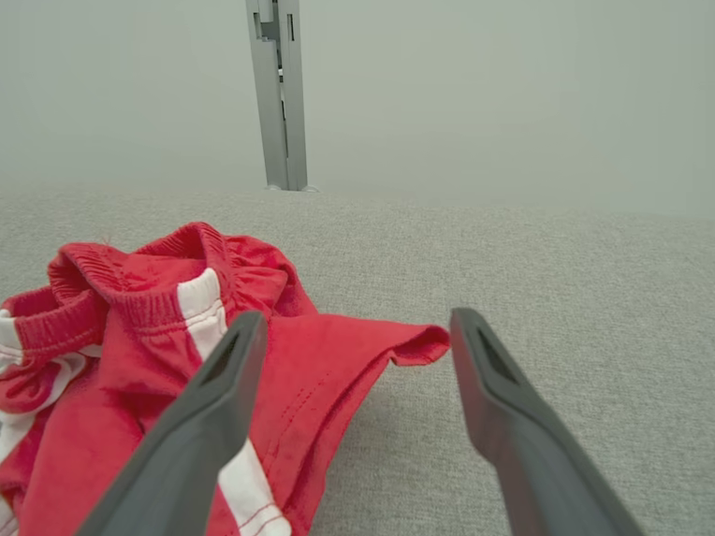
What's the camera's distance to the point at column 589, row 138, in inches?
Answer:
~28.6 inches
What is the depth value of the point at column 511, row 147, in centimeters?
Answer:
~74.7 centimeters
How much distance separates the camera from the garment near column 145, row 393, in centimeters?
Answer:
~17.9 centimeters
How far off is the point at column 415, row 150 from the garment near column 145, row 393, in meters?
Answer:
~0.658 meters
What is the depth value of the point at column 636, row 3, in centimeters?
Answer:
~63.3 centimeters
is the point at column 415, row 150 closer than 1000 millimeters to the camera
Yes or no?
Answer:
yes
